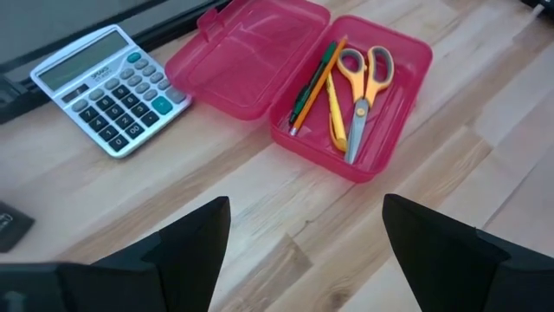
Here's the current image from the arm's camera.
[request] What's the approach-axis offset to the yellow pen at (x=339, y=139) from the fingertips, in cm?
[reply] That'd be 21.1cm.
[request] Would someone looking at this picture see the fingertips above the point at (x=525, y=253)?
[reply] Yes.
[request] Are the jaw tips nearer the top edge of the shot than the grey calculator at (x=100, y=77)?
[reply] No.
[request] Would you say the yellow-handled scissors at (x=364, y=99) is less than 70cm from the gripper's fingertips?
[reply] Yes
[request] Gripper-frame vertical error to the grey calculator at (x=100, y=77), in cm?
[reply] Go 3.3cm up.
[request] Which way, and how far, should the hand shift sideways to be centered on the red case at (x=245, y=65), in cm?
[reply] Best guess: 5.7cm to the left.
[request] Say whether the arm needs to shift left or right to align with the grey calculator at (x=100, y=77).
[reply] I'd say left.
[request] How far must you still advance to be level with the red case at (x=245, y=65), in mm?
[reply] 297mm in the pointing direction.
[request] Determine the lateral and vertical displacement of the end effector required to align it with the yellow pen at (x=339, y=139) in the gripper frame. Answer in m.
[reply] You'd move 0.057m to the right and 0.033m down.
